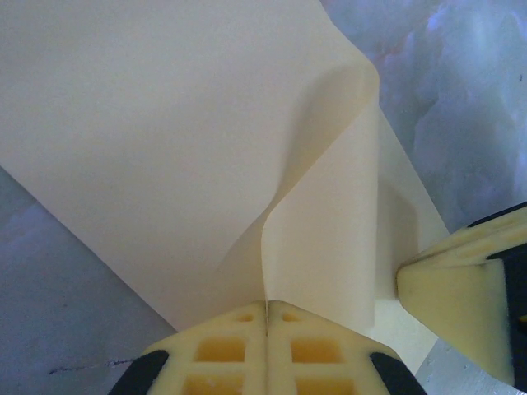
Query: What's the distance to the paper seen at 200,139 from the camera position? Roughly is fine. Answer in a sentence.
Result: The paper seen at 200,139 appears at a camera distance of 0.09 metres.
Query: Q: Based on the wrist camera image, which vertical direction must the end effector shift to point directly at the paper seen at 200,139? Answer in a sentence.
Result: Per the wrist feed, pointing the jaws at the paper seen at 200,139 needs a move up.
Query: Sideways adjustment for the paper seen at 200,139? Roughly is fine. Answer in a sentence.
Result: To be in line with the paper seen at 200,139, the fingertips should slide 0.02 metres left.
